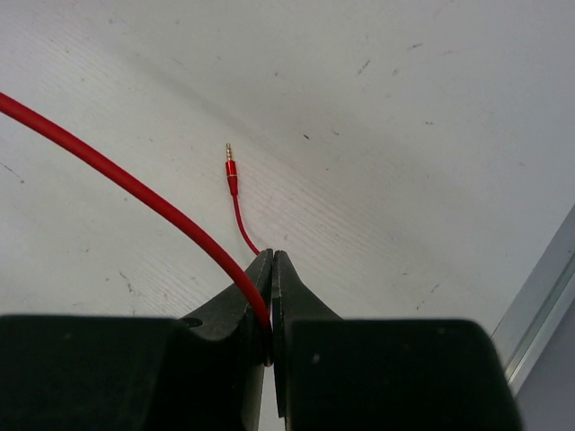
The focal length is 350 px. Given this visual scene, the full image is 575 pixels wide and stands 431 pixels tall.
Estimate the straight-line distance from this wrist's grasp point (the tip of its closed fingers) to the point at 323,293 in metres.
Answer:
0.108

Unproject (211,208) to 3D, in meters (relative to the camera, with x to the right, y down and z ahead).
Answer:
(-0.054, -0.008, 0.248)

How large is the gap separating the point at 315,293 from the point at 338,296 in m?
0.016

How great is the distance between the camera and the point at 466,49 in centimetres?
26.6

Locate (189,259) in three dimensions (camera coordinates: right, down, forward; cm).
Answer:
(-6.9, 2.7, 24.4)

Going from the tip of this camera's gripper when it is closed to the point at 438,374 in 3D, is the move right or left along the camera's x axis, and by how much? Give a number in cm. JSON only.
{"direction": "right", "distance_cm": 2.0}

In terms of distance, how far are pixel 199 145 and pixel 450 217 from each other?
7.45 inches

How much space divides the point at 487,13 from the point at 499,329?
0.241m

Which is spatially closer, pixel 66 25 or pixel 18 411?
pixel 18 411

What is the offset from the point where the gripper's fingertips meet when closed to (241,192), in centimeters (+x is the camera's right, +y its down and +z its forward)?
(-2.7, -3.6, 10.0)

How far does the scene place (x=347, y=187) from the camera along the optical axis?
9.98 inches

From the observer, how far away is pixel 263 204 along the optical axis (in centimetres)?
25.0

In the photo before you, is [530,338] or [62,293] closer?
[62,293]

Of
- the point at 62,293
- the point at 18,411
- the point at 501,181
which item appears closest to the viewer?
the point at 18,411

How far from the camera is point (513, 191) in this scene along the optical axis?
260mm

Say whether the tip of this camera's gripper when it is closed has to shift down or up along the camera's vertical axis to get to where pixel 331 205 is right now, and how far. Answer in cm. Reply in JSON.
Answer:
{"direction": "up", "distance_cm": 2.8}

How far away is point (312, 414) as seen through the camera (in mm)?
30

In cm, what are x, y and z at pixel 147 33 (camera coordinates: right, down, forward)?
(-10.2, -13.7, 25.4)

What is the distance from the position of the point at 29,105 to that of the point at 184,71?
11.2cm

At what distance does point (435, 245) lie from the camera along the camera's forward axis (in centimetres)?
25.4

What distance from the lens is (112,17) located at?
25.4 centimetres

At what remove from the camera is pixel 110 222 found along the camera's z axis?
0.243 meters

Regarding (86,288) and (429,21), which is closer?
(86,288)

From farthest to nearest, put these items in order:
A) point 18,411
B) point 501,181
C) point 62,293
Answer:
point 501,181
point 62,293
point 18,411

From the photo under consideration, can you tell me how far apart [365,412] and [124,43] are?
11.57 inches

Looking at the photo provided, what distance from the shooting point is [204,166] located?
249 mm
